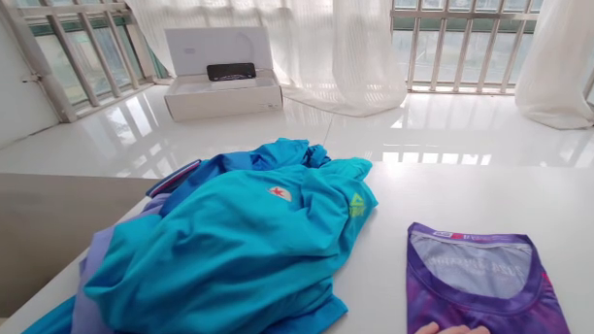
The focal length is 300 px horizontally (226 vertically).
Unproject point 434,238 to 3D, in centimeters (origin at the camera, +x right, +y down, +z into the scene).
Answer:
(20.5, 14.1, 47.2)

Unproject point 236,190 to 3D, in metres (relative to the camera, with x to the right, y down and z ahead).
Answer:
(-0.080, 0.038, 0.483)

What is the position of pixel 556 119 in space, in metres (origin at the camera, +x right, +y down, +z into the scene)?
(0.857, -0.179, 0.834)

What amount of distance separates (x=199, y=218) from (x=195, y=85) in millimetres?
886

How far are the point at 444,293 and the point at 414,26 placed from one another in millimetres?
1049

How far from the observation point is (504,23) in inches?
34.14

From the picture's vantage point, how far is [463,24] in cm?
88.2

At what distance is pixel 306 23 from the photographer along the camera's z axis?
38.56 inches

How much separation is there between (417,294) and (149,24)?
1.375 metres

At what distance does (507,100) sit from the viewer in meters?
1.019

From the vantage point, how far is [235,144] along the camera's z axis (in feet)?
5.819

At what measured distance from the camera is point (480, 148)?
4.302 feet

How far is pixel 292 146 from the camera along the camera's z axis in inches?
25.99

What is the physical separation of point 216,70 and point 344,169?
887 millimetres

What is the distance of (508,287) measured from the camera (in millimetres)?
399

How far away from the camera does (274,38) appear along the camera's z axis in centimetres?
109.3

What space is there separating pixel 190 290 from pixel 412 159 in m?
1.309
